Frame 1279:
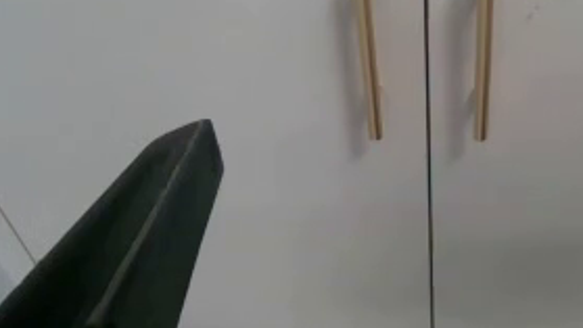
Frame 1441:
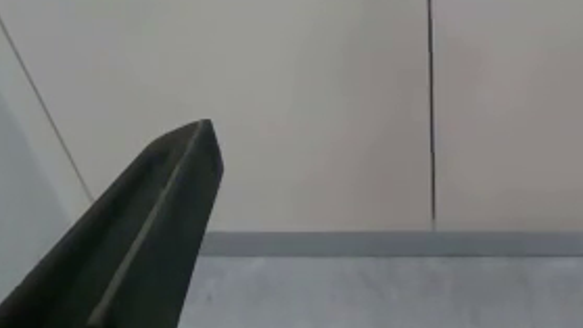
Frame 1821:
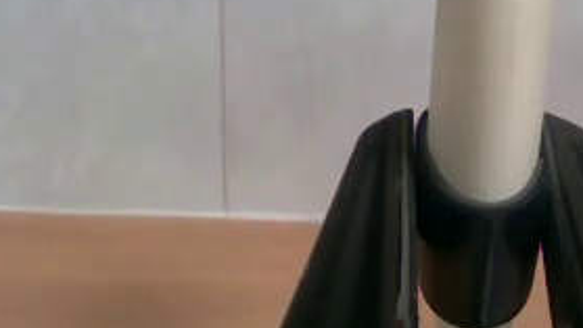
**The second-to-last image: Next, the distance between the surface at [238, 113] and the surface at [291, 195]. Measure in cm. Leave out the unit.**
13.2

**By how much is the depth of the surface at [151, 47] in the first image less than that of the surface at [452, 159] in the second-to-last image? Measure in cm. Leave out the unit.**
22.3

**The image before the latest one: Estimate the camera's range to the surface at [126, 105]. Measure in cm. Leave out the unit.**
75.4

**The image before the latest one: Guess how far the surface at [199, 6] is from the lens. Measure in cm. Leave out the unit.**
65.3

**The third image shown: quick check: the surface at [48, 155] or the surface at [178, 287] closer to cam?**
surface at [178, 287]

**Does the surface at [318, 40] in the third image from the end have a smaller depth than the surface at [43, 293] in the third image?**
yes

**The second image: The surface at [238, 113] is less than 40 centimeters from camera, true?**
no

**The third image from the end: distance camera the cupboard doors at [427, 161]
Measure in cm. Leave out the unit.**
56.5

